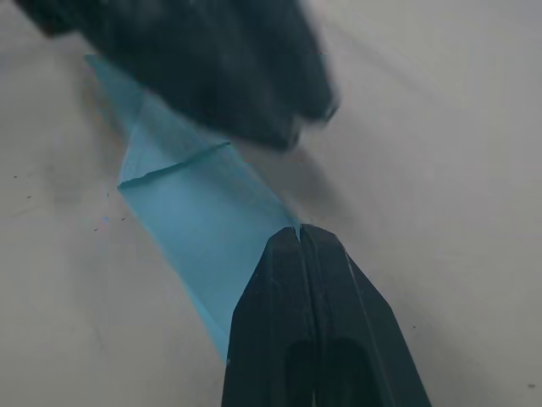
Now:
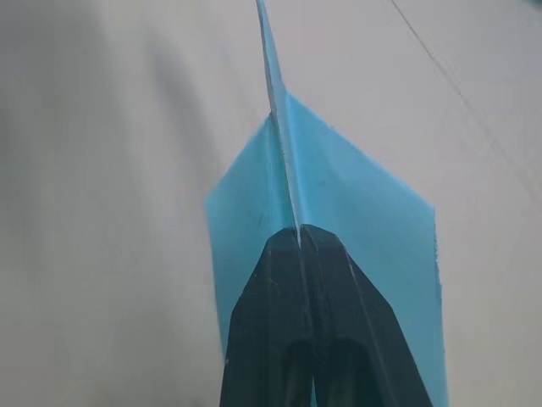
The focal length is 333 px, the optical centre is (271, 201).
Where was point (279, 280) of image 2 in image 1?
on the gripper
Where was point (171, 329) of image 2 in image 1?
hidden
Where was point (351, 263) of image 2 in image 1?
on the gripper
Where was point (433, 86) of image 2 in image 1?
out of view
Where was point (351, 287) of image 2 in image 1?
on the gripper
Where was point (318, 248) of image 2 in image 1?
on the gripper
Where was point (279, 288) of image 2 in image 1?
on the gripper
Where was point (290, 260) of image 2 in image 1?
on the gripper
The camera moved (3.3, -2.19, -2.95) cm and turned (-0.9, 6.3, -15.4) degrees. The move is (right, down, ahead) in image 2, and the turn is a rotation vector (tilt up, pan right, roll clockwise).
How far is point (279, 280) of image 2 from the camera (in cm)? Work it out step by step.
Match in image 1: it moves with the camera, so can't triangulate
Estimated depth ≈ 6.7 cm
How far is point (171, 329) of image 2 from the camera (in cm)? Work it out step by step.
Match in image 1: hidden, so can't triangulate
Estimated depth ≈ 12.2 cm
